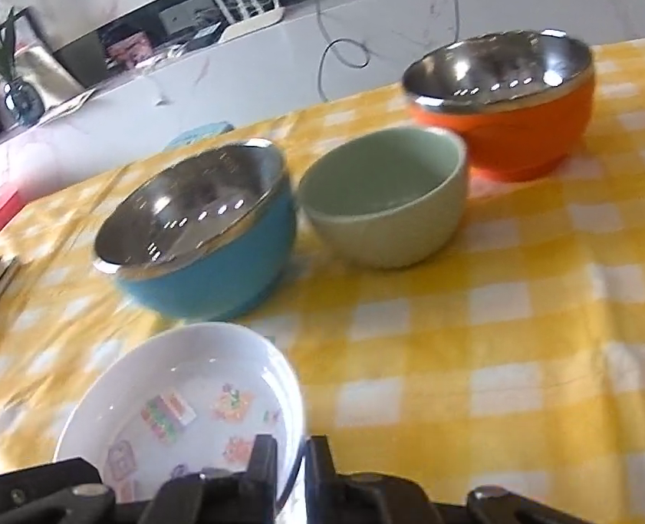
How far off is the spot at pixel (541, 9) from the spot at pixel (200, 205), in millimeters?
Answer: ~1334 mm
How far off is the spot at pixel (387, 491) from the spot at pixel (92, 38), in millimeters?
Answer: ~2123 mm
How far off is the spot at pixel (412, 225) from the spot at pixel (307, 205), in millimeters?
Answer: ~62 mm
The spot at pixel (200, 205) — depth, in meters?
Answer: It's 0.36 m away.
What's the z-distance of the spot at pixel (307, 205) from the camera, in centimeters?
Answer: About 31 cm.
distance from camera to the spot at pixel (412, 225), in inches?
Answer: Maybe 11 in.
